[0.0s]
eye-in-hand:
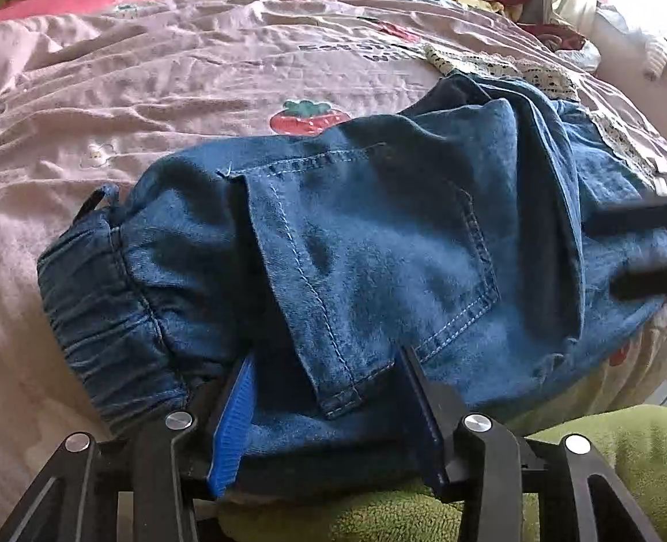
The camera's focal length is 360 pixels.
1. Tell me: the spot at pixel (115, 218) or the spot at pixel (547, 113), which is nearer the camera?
The spot at pixel (115, 218) is nearer the lens.
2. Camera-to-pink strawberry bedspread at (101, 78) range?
That's 24.0 cm.
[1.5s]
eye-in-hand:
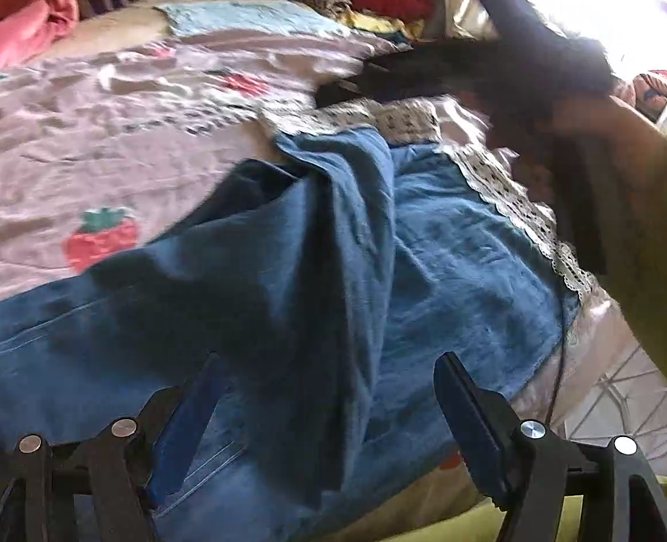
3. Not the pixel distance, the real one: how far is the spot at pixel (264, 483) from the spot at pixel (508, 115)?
Approximately 21.0 cm.
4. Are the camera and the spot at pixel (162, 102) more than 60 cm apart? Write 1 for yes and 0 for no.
0
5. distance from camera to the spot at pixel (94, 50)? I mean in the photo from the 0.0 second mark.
The spot at pixel (94, 50) sits about 29.5 cm away.
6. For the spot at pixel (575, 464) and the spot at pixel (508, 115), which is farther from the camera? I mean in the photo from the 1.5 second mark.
It would be the spot at pixel (508, 115).
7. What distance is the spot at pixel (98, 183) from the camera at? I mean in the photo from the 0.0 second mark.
It's roughly 15.7 cm from the lens.
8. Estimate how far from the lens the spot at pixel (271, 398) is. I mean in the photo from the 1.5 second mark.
That's 15.6 cm.
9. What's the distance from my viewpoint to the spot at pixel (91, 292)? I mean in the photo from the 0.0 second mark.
Around 9.0 cm.
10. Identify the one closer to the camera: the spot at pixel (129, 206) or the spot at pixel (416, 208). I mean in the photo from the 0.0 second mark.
Pretty sure it's the spot at pixel (129, 206).
